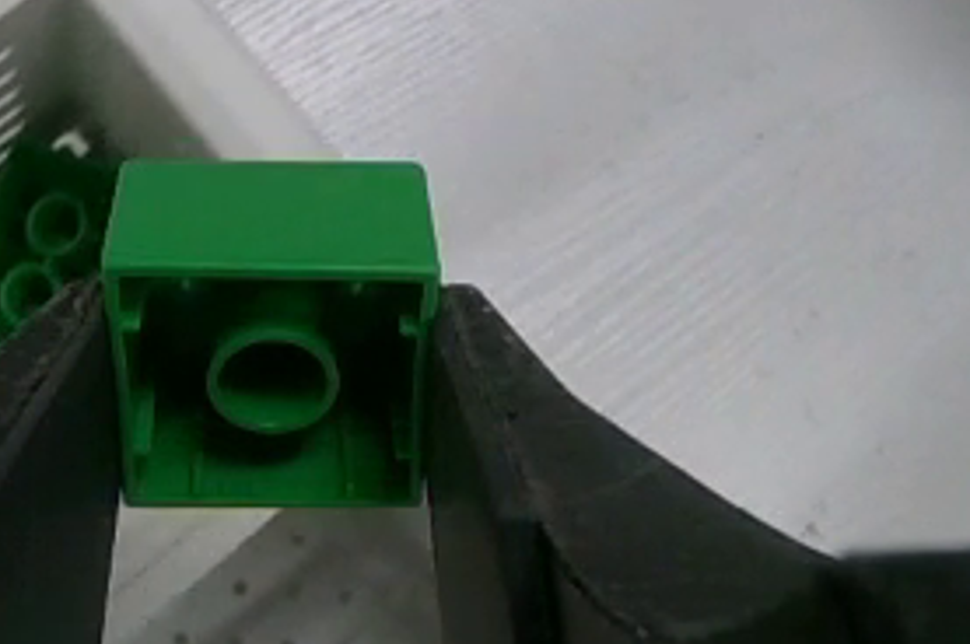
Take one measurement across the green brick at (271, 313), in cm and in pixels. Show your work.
Actual size ~ 3.6 cm
Endpoints: (271, 162), (271, 505)
Apparent size = 505 - 162 = 343 px
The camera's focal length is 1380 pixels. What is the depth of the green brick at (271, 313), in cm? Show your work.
Distance from the camera = focal length * actual size / apparent size = 1380 * 3.6 / 343 = 14.5 cm
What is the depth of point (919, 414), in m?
0.375
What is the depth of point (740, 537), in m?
0.078
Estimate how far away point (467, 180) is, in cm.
37.0
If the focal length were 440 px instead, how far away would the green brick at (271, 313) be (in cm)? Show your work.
Distance from the camera = focal length * actual size / apparent size = 440 * 3.6 / 343 = 4.6 cm
